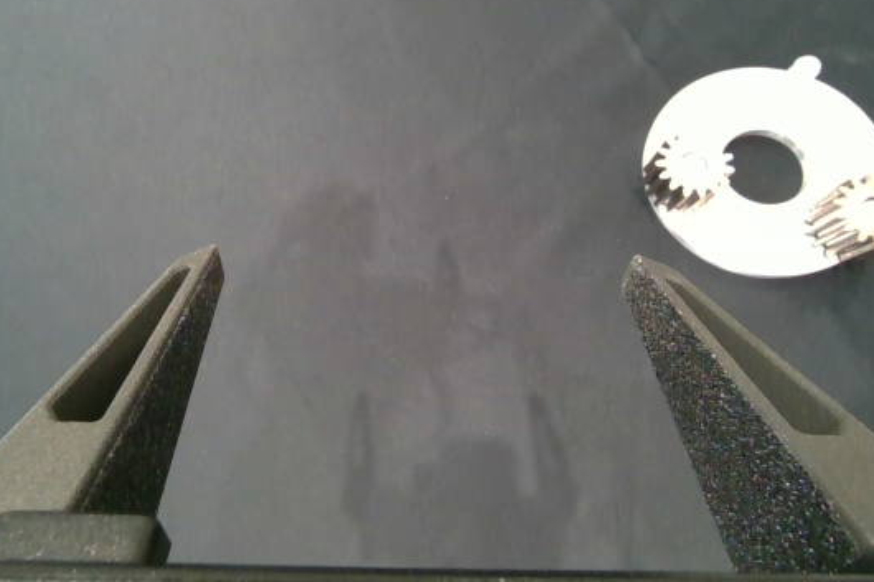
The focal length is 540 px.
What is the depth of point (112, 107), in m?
0.40
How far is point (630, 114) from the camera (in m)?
0.35
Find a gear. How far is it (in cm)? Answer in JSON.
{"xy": [685, 172], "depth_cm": 30.7}
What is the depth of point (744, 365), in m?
0.10
